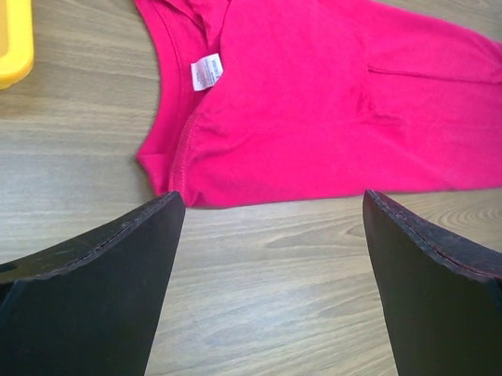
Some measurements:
If you pull the yellow tray near <10, 51> toward the centre of the photo, on which side of it are you, left or right? Answer: right
If the left and right halves of the photo were swapped, would the part of the yellow tray near <10, 51> end up in the left half? Answer: no
